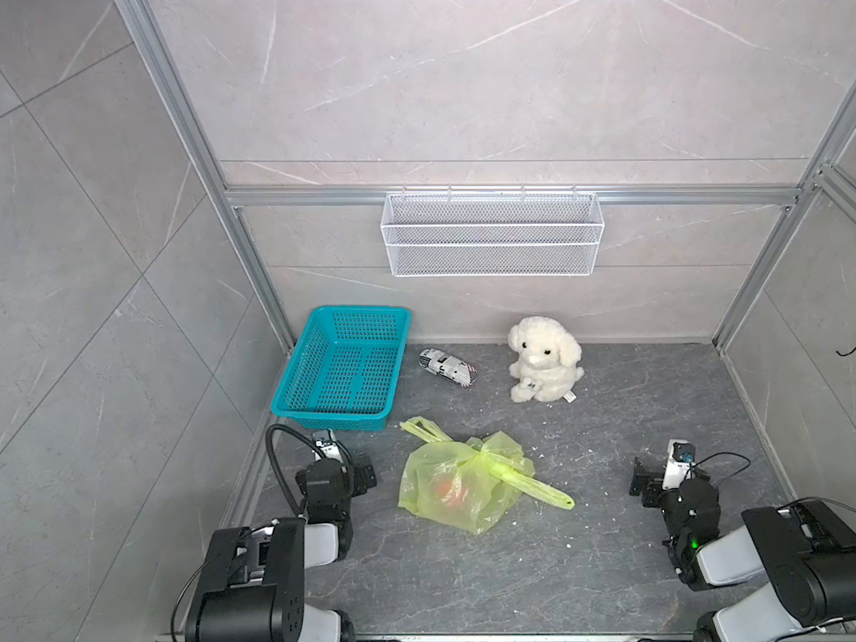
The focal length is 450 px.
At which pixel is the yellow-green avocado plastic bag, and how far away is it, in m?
(461, 486), 0.794 m
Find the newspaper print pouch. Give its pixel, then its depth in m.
(451, 368), 1.124 m
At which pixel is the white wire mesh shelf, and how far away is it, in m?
(421, 240), 0.901 m
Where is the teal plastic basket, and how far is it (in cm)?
(346, 367), 117.1 cm
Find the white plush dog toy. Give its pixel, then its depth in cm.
(548, 358), 96.9 cm
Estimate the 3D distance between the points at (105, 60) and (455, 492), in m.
0.848
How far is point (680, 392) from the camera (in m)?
1.131
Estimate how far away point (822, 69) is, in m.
0.779
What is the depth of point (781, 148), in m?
0.873
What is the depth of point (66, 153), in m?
0.603
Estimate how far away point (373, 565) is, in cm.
86.3
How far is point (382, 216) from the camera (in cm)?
87.2
